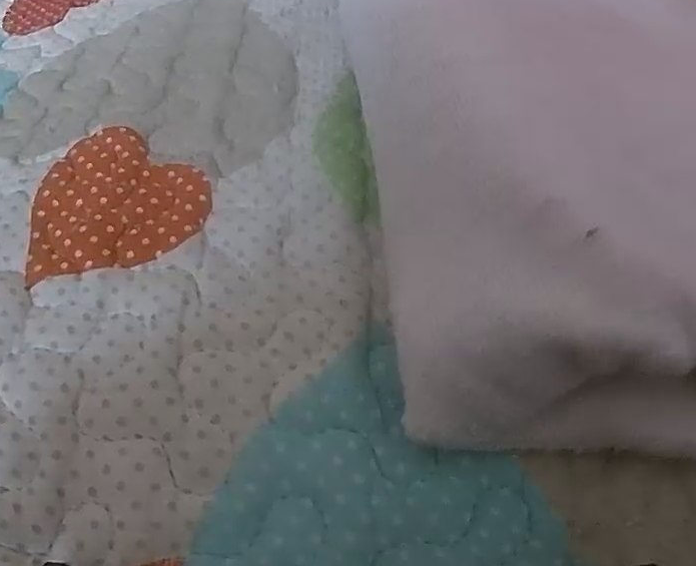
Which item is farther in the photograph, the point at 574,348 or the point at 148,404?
the point at 148,404

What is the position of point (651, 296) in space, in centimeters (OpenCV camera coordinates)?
(5.0, 0.1, 9.4)

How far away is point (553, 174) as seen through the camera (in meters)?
0.109

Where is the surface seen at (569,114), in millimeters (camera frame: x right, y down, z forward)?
(48, -38, 126)

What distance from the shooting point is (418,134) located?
0.422 feet

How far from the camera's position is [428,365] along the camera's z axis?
11.0 centimetres

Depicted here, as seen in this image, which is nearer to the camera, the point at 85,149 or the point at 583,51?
the point at 583,51

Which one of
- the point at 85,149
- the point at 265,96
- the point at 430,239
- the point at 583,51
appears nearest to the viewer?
the point at 430,239

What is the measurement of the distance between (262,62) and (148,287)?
110mm

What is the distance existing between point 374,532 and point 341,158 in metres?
0.111

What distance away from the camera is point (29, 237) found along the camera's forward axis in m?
0.152

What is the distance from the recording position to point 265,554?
0.350 feet

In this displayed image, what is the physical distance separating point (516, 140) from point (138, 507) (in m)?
0.102

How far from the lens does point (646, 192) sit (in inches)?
4.53

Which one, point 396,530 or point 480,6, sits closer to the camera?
point 396,530

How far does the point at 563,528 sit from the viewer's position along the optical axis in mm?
114

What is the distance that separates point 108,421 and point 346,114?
0.124 meters

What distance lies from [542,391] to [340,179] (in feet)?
0.305

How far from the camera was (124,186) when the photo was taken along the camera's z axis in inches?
6.58

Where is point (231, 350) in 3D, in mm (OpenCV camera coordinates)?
(-26, 15, 135)

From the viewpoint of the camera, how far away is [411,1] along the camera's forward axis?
15.8cm

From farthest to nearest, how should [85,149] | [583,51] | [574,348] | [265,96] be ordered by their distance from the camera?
[265,96]
[85,149]
[583,51]
[574,348]

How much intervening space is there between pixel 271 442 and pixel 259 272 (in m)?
0.046
